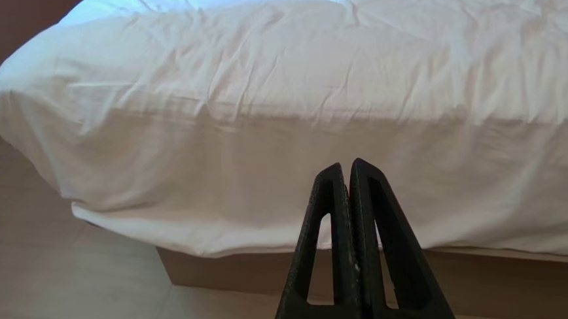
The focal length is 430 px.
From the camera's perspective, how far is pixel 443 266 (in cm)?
79.8

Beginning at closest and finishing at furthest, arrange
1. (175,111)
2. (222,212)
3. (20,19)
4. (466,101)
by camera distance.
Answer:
(466,101) < (175,111) < (222,212) < (20,19)

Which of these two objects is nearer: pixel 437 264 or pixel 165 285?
pixel 437 264

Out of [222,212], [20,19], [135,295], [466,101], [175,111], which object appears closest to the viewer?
[466,101]

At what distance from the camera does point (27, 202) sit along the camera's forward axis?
1.27m

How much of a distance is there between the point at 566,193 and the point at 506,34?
0.783ft

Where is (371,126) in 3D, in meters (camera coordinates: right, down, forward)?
(0.113, -0.042, 0.555)

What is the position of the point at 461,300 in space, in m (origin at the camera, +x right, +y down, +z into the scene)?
(0.374, 0.297, 0.862)

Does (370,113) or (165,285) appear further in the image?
(165,285)

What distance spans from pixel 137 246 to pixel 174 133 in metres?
0.60

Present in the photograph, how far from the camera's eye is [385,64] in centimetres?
58.4

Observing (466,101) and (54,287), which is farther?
(54,287)

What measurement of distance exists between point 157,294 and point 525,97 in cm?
86.3

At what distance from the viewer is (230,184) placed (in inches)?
25.81

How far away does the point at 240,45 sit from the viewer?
2.121 ft

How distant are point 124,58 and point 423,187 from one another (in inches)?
18.45

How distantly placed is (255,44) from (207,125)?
143 millimetres

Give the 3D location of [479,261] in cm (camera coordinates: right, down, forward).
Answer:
(36.5, 19.1, 76.9)

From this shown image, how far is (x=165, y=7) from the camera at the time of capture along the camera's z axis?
2.511 feet

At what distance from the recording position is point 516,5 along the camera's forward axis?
70.7 cm

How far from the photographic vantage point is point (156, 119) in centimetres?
62.0

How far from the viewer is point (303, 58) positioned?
611mm

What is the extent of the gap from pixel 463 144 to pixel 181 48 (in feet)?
1.38
